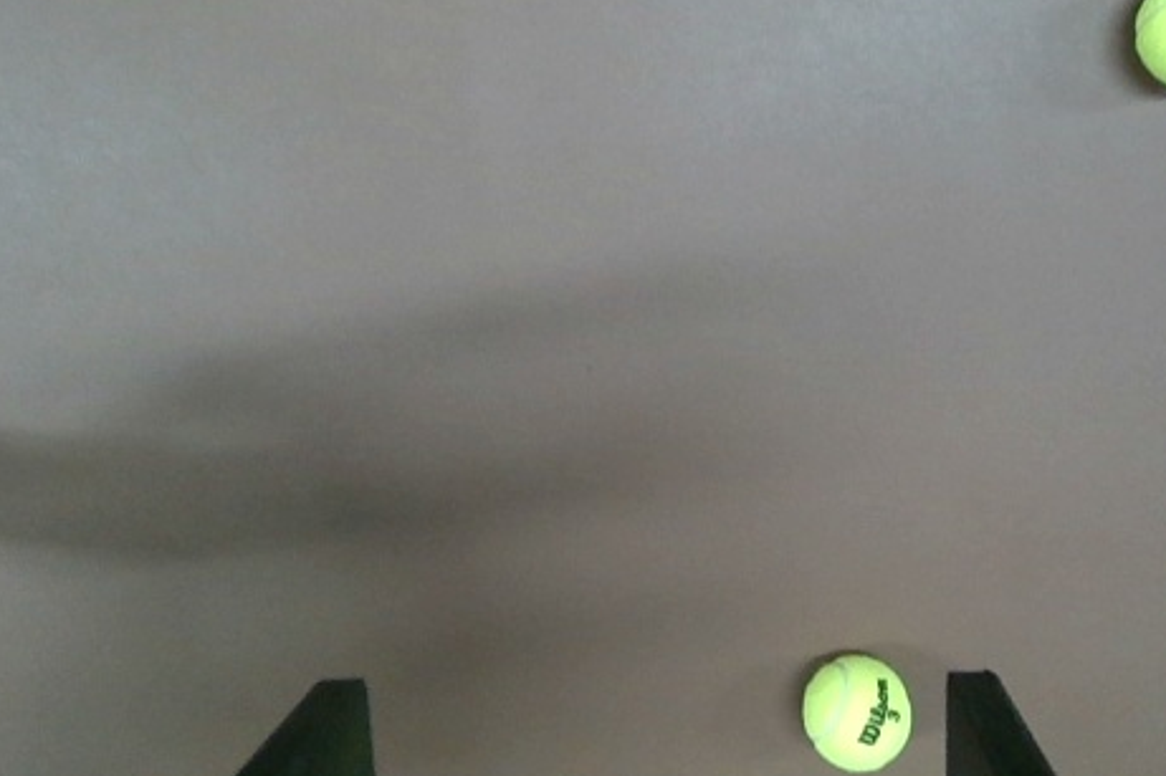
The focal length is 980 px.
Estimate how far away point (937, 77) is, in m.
0.572
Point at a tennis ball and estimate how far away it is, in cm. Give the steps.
Location: (858, 711)
Endpoints: (857, 653), (857, 772)
Size in pixels = 772 − 653 = 119 px
Actual size ≈ 7.0 cm
Distance from the camera = focal length × actual size / size in pixels = 980 × 7.0 / 119 = 57.6 cm
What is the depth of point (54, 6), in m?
0.571
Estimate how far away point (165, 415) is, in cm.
62.2
